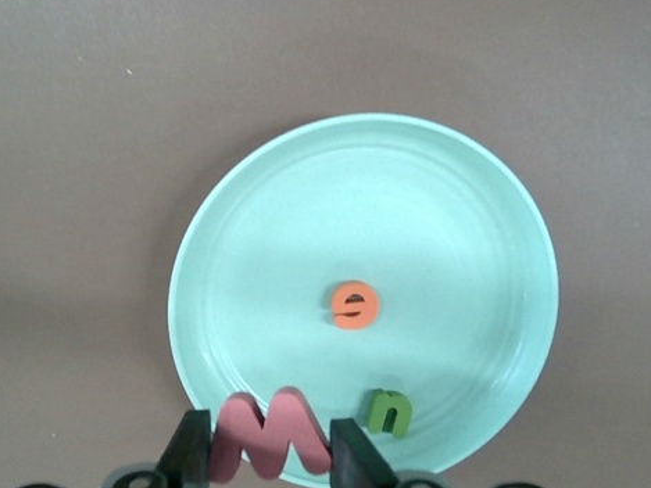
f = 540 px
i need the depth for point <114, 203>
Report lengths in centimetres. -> 26.9
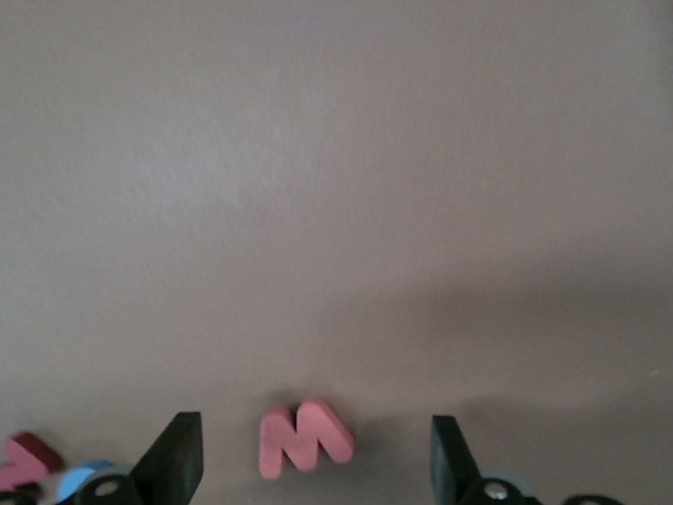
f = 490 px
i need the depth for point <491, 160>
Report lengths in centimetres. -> 17.1
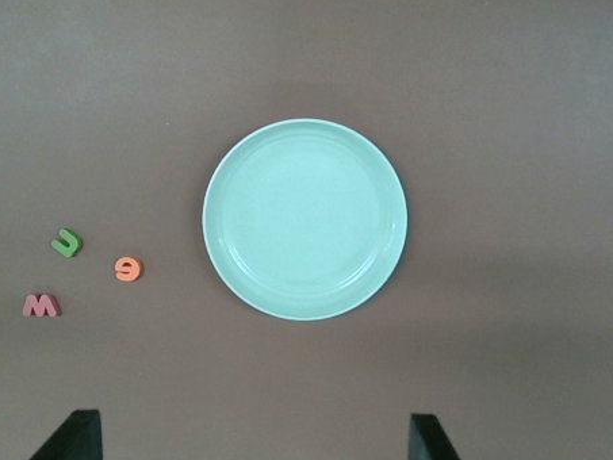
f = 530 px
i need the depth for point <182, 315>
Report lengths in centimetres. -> 55.3
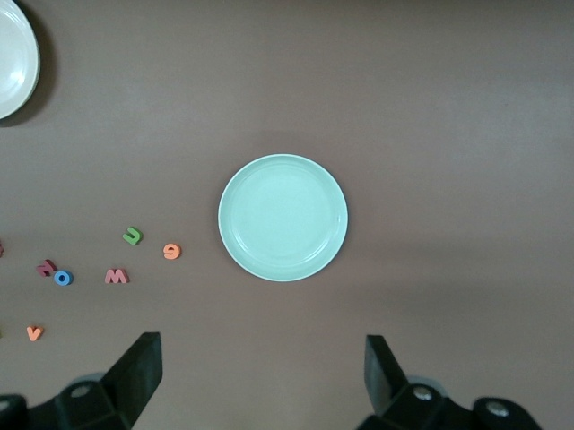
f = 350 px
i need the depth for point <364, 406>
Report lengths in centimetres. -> 61.0
